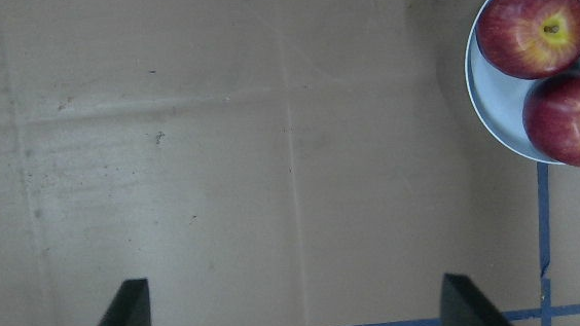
Query: Which border of the frame, left or right, lies furthest from the apple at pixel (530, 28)?
Result: Left.
Query: Sliding the apple straight sideways out of the frame, which way is the shorter trip, left or right?
Result: Right.
